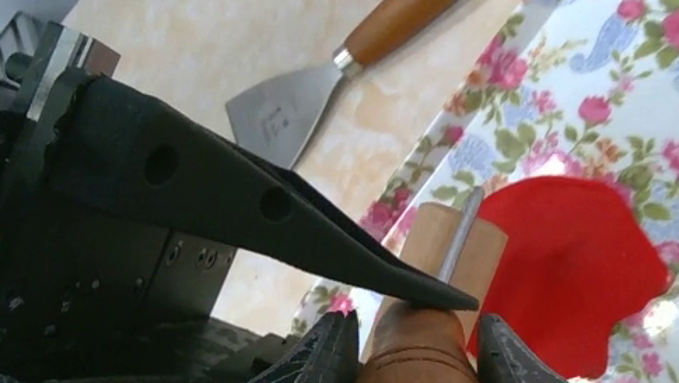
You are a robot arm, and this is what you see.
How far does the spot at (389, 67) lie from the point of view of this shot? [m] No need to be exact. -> About 0.38 m.
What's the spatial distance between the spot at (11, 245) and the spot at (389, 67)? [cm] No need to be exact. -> About 29 cm.
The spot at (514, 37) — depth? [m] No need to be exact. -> About 0.32 m.
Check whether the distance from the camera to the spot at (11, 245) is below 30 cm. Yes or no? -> Yes.
